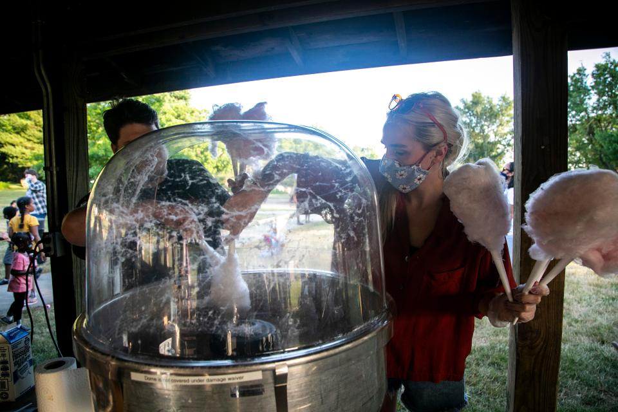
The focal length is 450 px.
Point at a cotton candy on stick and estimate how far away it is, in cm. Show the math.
Pixel: (481, 208)
Edge pixels: (466, 163), (511, 301)
Size in pixels = √((511 − 466)² + (301 − 163)²) = 145 px
Physical size ≈ 32.9 cm
Distance from the camera = focal length × physical size ÷ size in pixels = 450 × 32.9 ÷ 145 = 102.1 cm
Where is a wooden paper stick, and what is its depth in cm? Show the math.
Pixel: (534, 278)
Edge pixels: (511, 324), (544, 259)
Size in pixels = √((544 − 511)² + (324 − 259)²) = 73 px
Physical size ≈ 15.8 cm
Distance from the camera = focal length × physical size ÷ size in pixels = 450 × 15.8 ÷ 73 = 97.4 cm
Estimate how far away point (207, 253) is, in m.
0.947
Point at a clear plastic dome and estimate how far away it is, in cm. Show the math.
Pixel: (246, 275)
Edge pixels: (89, 260), (377, 234)
Size in pixels = √((377 − 89)² + (260 − 234)²) = 289 px
Physical size ≈ 62.9 cm
Distance from the camera = focal length × physical size ÷ size in pixels = 450 × 62.9 ÷ 289 = 97.9 cm
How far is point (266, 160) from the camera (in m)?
0.958
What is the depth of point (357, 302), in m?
1.004
